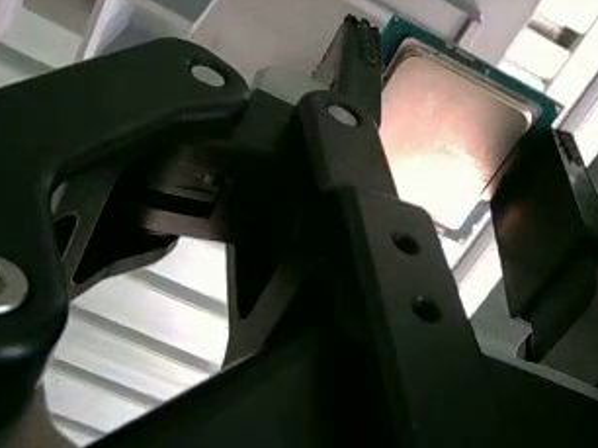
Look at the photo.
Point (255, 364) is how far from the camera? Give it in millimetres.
78 mm

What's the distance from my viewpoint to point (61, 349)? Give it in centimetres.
42.6 cm

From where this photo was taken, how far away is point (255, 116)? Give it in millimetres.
115 mm

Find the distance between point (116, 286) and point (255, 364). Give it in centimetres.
33.0 cm

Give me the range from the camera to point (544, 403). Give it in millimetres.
86 mm

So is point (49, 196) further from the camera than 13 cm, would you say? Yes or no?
no

